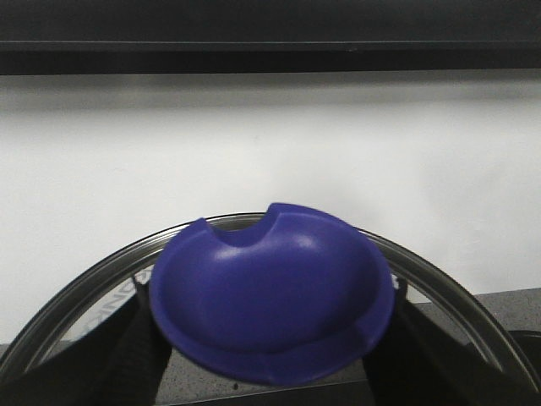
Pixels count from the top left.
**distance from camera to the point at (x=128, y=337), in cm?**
Approx. 8.9 centimetres.

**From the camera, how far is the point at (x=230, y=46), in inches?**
Approx. 12.1 inches.

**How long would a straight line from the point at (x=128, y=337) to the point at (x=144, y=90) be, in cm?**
Approx. 30.3 centimetres.

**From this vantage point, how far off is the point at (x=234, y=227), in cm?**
Approx. 17.3 centimetres.

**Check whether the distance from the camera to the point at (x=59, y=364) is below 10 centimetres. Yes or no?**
Yes.

